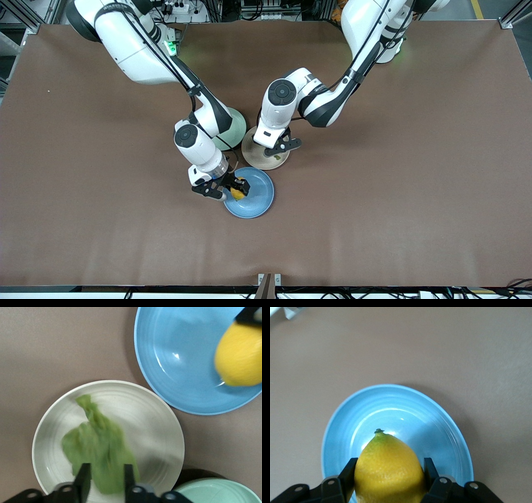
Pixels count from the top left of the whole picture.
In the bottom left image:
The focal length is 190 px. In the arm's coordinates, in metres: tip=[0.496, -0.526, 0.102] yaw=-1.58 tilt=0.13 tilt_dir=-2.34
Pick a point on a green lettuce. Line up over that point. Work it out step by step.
Green lettuce: at (97, 453)
Where the gripper would land: (105, 448)
Offset right in the picture ≈ -0.009 m
Offset up in the picture ≈ -0.005 m
Picture right, in the arm's axes = (cos(yaw), sin(yaw)) = (cos(-1.58), sin(-1.58)) = (-0.009, -1.000)
Picture up, in the arm's axes = (-sin(yaw), cos(yaw)) = (1.000, -0.009)
Move = offset right × picture right + offset up × picture up = -0.009 × (-0.009, -1.000) + (-0.005) × (1.000, -0.009) = (-0.005, 0.009) m
Goal = tip + move = (0.496, -0.526) + (-0.005, 0.009) = (0.491, -0.517) m
Length of the move = √((-0.005)² + 0.009²) = 0.010 m
Lined up to begin with (within 0.02 m)? 0.010 < 0.02, so yes
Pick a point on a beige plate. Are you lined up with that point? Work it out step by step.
Beige plate: at (157, 431)
Where the gripper would land: (105, 448)
Offset right in the picture ≈ 0.072 m
Offset up in the picture ≈ 0.013 m
Picture right, in the arm's axes = (cos(yaw), sin(yaw)) = (cos(-1.58), sin(-1.58)) = (-0.009, -1.000)
Picture up, in the arm's axes = (-sin(yaw), cos(yaw)) = (1.000, -0.009)
Move = offset right × picture right + offset up × picture up = 0.072 × (-0.009, -1.000) + 0.013 × (1.000, -0.009) = (0.012, -0.072) m
Goal = tip + move = (0.496, -0.526) + (0.012, -0.072) = (0.508, -0.598) m
Length of the move = √(0.012² + (-0.072)²) = 0.073 m
Lined up (within 0.02 m)? 0.073 ≥ 0.02, so no
